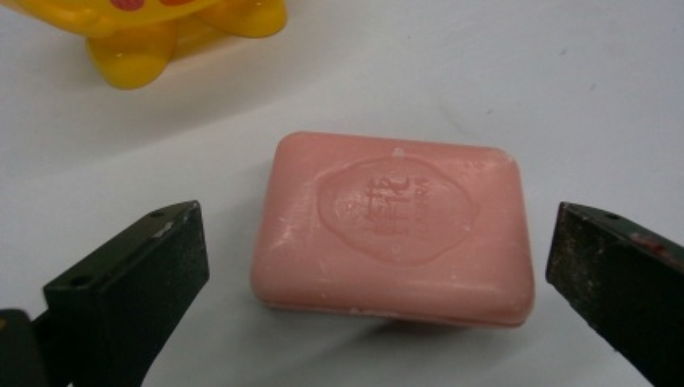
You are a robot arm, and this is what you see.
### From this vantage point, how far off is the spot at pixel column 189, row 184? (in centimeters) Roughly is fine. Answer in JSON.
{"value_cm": 13}

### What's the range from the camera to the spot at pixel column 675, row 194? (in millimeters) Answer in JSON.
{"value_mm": 132}

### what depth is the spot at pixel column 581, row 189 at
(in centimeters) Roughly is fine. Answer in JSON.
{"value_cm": 13}

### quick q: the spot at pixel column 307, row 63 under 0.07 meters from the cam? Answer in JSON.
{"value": false}

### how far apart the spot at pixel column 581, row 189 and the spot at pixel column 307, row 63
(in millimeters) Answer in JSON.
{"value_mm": 123}

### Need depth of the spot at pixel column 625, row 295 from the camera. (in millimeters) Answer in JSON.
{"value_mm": 68}

